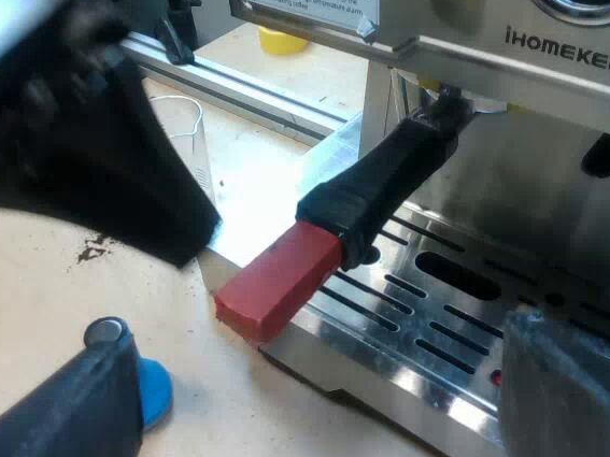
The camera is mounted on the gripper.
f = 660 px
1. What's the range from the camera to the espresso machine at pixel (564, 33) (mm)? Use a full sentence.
From where the picture was taken, the espresso machine at pixel (564, 33) is about 211 millimeters away.
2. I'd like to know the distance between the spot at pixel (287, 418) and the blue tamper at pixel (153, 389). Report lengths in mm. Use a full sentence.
The blue tamper at pixel (153, 389) lies at a distance from the spot at pixel (287, 418) of about 83 millimeters.
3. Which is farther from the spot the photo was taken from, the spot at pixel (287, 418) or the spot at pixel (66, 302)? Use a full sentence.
Ranking the spot at pixel (287, 418) and the spot at pixel (66, 302) by depth, the farther comes out as the spot at pixel (66, 302).
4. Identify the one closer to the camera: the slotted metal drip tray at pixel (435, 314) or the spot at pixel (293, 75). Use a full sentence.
Comparing the slotted metal drip tray at pixel (435, 314) and the spot at pixel (293, 75), the smaller distance from the camera belongs to the slotted metal drip tray at pixel (435, 314).
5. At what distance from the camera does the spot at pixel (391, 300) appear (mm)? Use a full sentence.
The z-distance from the camera to the spot at pixel (391, 300) is 396 millimeters.
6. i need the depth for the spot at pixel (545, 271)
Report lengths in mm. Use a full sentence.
The distance from the camera to the spot at pixel (545, 271) is 403 millimeters.
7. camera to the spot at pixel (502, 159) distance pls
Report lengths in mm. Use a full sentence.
The range from the camera to the spot at pixel (502, 159) is 393 millimeters.
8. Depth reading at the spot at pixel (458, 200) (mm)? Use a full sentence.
From the lens, the spot at pixel (458, 200) is about 433 millimeters away.
